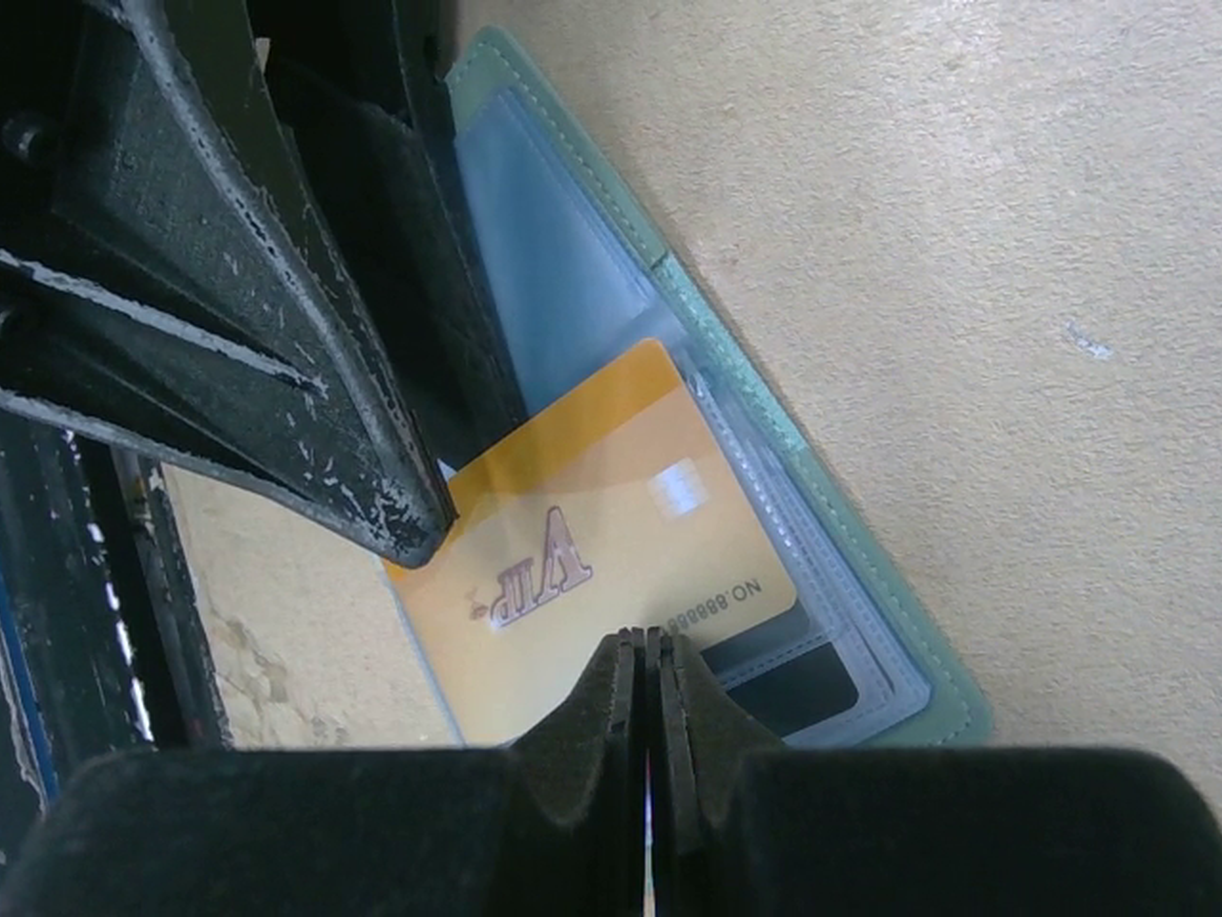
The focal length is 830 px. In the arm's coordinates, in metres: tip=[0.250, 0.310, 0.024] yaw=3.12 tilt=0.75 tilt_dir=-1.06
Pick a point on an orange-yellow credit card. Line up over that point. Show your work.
Orange-yellow credit card: at (604, 539)
Spot straight below the gripper: (694, 638)
Offset right in the picture ≈ -0.014 m
Offset up in the picture ≈ 0.021 m
Picture right, in the arm's axes = (cos(yaw), sin(yaw)) = (cos(3.12), sin(3.12)) = (-1.000, 0.022)
Picture up, in the arm's axes = (-sin(yaw), cos(yaw)) = (-0.022, -1.000)
Move = offset right · picture right + offset up · picture up = -0.014 · (-1.000, 0.022) + 0.021 · (-0.022, -1.000) = (0.014, -0.021) m
Goal = tip + move = (0.250, 0.310) + (0.014, -0.021) = (0.264, 0.289) m
Distance to move = √(0.014² + (-0.021)²) = 0.025 m
Lined up before the move (within 0.02 m)? 0.025 ≥ 0.02, so no
